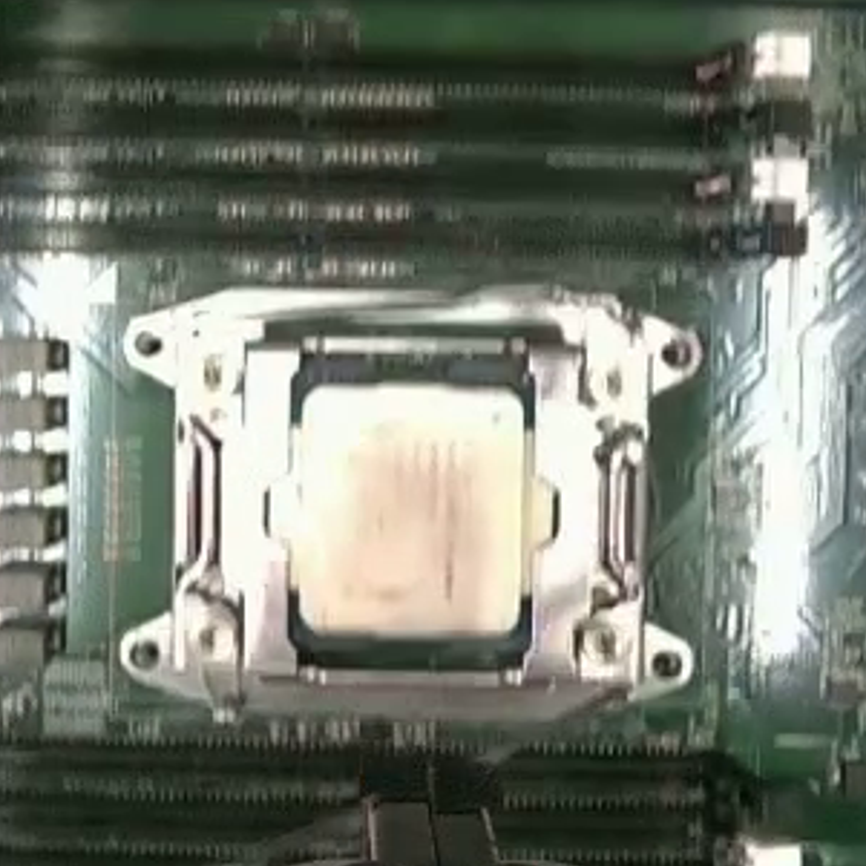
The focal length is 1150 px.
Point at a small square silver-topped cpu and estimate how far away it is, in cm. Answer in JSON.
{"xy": [412, 470], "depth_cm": 20.0}
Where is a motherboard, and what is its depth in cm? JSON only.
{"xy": [171, 424], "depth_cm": 20.8}
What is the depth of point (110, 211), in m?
0.206
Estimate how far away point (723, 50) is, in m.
0.201
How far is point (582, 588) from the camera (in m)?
0.201
